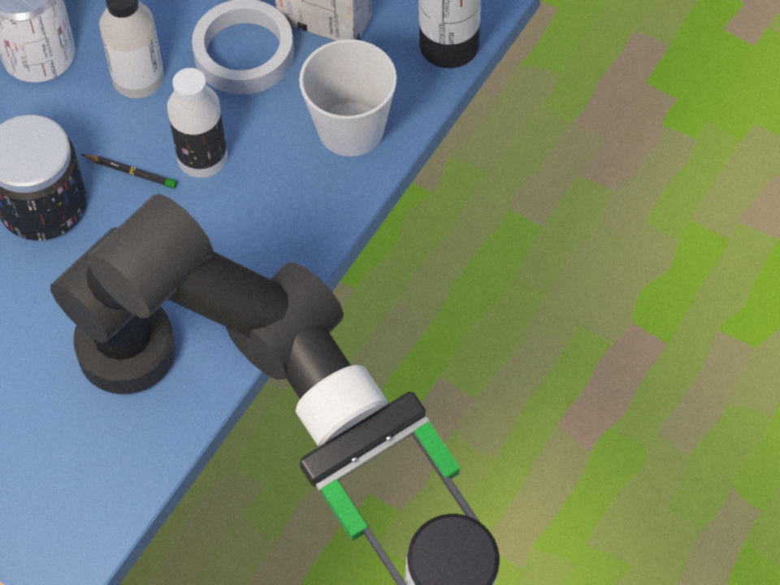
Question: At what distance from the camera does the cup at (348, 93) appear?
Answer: ~2.05 m

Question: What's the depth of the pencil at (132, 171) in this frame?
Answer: ~2.02 m

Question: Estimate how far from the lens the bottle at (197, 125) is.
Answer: ~1.95 m

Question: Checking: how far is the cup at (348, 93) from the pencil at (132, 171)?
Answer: ~0.22 m

